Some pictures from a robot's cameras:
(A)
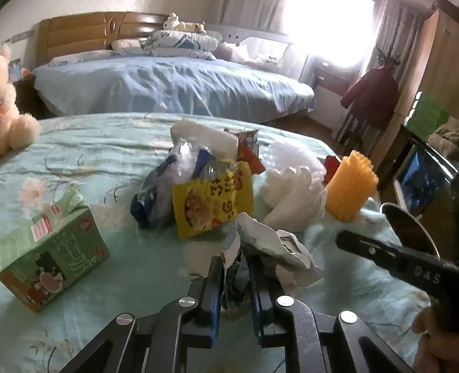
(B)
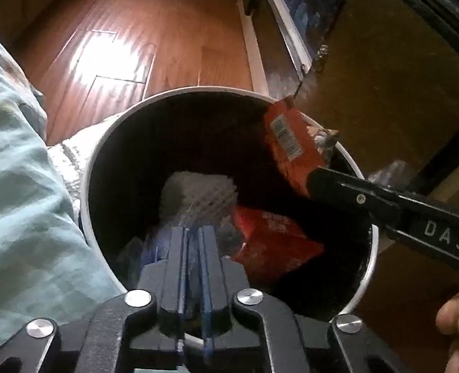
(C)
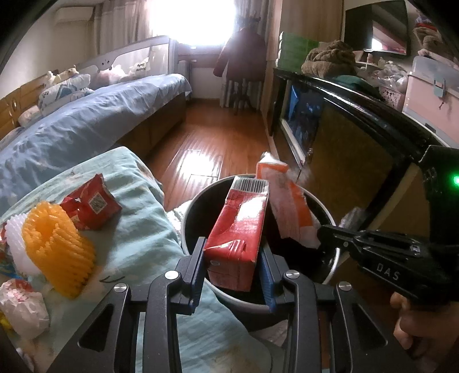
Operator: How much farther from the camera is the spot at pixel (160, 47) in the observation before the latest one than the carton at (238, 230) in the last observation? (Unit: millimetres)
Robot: 977
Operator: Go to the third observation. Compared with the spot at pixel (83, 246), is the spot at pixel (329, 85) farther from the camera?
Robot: yes
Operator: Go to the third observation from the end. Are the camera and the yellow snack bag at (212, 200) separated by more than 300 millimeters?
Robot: no
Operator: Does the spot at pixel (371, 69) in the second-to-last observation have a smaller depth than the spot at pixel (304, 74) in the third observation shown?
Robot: yes
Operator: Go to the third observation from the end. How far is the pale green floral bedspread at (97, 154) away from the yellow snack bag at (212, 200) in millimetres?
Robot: 190
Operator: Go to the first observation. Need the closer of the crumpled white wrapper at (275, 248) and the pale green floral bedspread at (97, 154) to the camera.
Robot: crumpled white wrapper
